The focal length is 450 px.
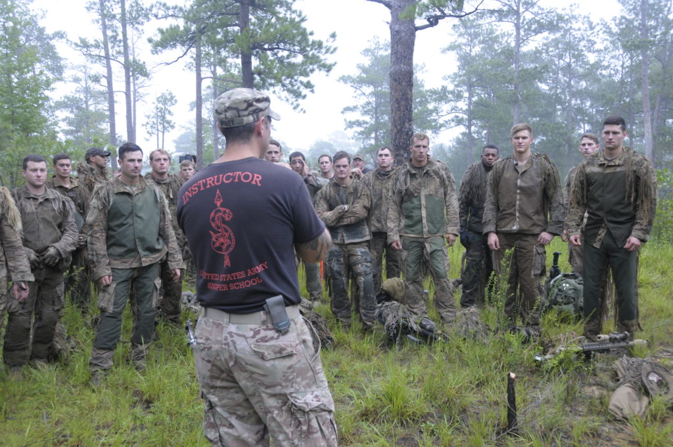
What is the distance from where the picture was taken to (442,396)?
3.65 m

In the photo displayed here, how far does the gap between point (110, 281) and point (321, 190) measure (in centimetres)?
271

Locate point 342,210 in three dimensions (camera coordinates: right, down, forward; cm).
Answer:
(7, -16, 538)

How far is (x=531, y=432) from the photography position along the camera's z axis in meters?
3.08

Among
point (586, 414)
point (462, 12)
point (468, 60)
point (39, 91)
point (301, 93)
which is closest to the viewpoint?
point (586, 414)

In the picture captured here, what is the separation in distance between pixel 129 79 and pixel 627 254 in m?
31.9

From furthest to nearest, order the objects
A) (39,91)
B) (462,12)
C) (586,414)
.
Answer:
(39,91) → (462,12) → (586,414)

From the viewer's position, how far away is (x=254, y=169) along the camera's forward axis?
187 cm

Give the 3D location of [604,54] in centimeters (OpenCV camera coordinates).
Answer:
(1883, -1185, 3131)

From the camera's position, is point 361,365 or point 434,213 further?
point 434,213

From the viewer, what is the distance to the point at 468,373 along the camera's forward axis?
3.90 m

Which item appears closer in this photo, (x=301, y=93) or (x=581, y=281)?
(x=581, y=281)

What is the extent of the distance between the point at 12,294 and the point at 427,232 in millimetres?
4316

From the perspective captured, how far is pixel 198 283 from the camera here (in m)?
2.05

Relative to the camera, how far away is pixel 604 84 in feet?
114

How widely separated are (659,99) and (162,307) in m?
32.0

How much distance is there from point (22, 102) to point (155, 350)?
8406mm

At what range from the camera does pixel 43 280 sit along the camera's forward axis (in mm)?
4555

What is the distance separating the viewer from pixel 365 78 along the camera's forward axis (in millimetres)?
34000

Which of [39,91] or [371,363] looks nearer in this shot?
[371,363]

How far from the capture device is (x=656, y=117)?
2711 cm

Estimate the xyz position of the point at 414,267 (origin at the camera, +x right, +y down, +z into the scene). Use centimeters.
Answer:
(96, 54, 548)

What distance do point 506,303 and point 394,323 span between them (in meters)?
1.54
